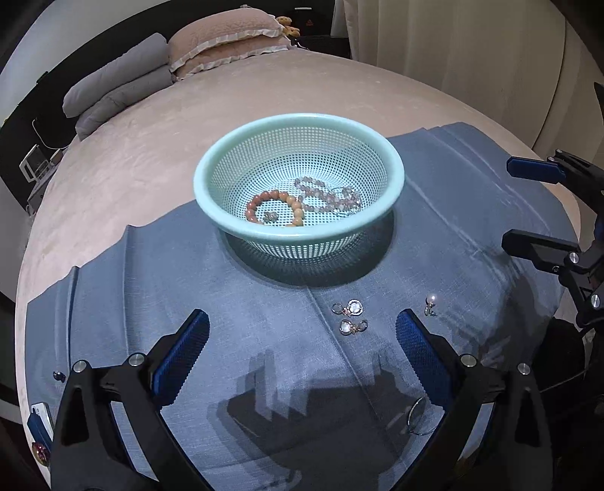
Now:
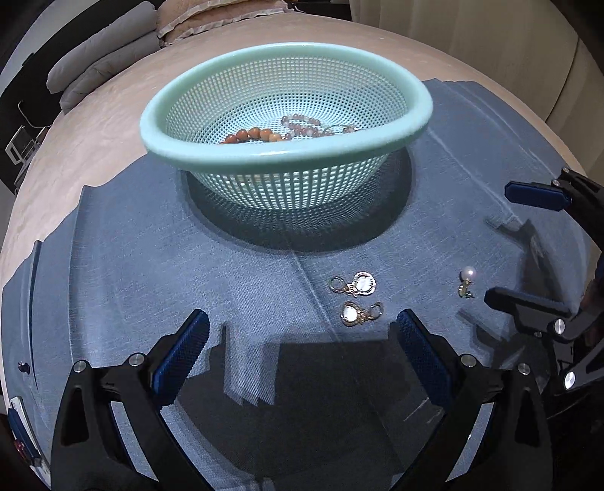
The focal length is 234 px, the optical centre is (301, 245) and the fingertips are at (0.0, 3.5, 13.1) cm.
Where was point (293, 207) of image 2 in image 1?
[306, 257]
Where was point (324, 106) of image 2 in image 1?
[328, 168]
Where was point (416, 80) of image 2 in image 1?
[395, 155]
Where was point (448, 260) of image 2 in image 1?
[417, 289]
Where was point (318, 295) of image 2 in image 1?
[324, 316]
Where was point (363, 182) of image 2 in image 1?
[356, 237]
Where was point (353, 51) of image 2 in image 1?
[349, 122]
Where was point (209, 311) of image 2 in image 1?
[249, 327]
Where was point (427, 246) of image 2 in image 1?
[401, 280]
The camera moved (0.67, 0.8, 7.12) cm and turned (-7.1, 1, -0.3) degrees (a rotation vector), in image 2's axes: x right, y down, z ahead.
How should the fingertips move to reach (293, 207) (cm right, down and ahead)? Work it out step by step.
In image 1: (306, 257)
Lens distortion: small
With the camera's turn undone = (306, 257) rotated by (7.1, -1, 0.3) degrees = (302, 228)
Parallax in y = 228 − 207 = 21 px
Pixels from centre = 228 − 245 = -17 px
Depth = (focal length × move down − pixels from centre × move ahead) / parallax = (234 × 0.8 − (-17) × 7.12) / 21 = (187.2 − (-121.04)) / 21 = 308.24 / 21 = 14.7 cm
Right of the camera = (x − centre x) × depth / focal length = (293 − 301) × 14.7 / 234 = -0.5 cm
Down from the camera = (y − centre y) × depth / focal length = (207 − 245) × 14.7 / 234 = -2.4 cm
Offset = (right, down, depth) − fingertips = (-0.5, -2.4, 14.7) − (0.0, 3.5, 13.1) = (-0.5, -5.9, 1.6) cm
Between the fingers? no
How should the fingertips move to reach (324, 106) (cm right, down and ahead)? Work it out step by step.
In image 1: (328, 168)
Lens distortion: too large to triangulate
Depth by eye ≈ 21.7 cm
Right of the camera ≈ 2.5 cm
Down from the camera ≈ -14.8 cm
Offset = (right, down, depth) − fingertips = (2.5, -14.8, 21.7) − (0.0, 3.5, 13.1) = (2.5, -18.3, 8.6) cm
Between the fingers? no
